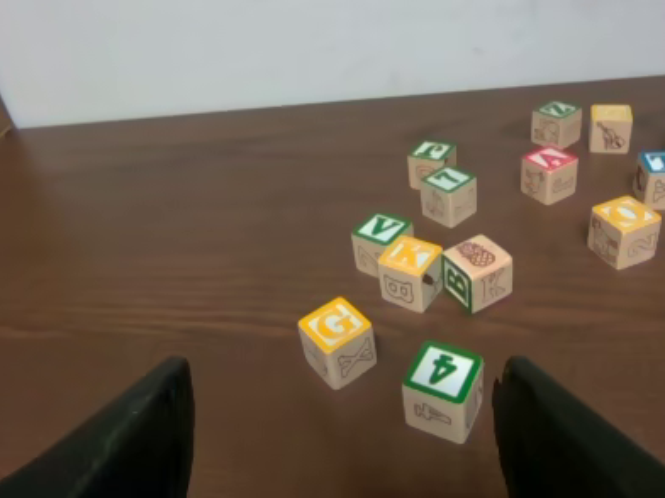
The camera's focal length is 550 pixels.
**Which way is the block at <443, 381> from the fingertips, left or right, and how far, in m? Format: JSON Use signs: + is right.**
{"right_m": 0.048}

**Report the depth value at the block at <443, 381>. Use m. Format: JSON**
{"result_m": 0.253}

